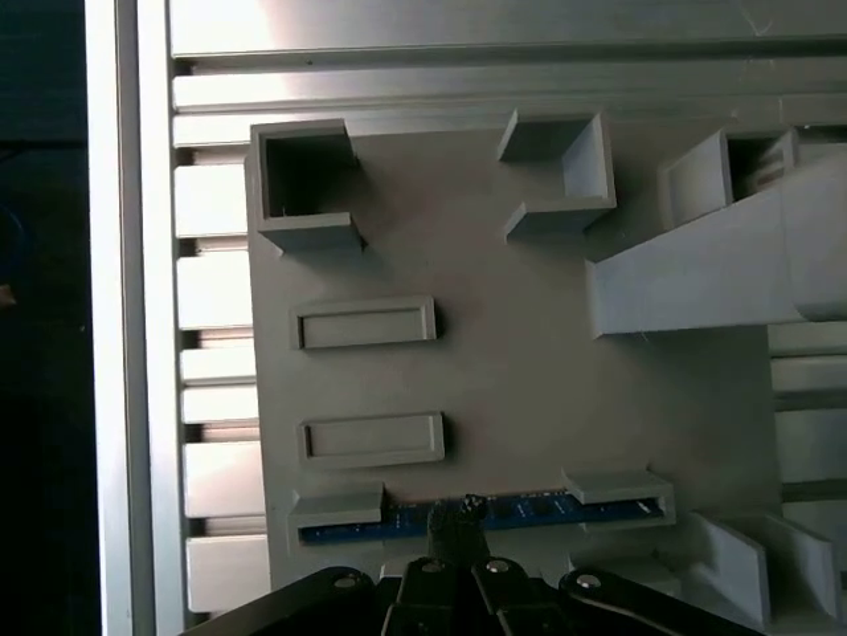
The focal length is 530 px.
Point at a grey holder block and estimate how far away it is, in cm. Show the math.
Location: (384, 440)
Endpoints: (298, 446), (442, 437)
Apparent size = sqrt((442 - 298)**2 + (446 - 437)**2) = 144 px
True size ~ 5.6 cm
Depth = focal length * true size / apparent size = 530 * 5.6 / 144 = 20.6 cm
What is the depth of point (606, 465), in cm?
21.9
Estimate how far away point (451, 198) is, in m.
0.220
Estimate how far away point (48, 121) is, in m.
1.043
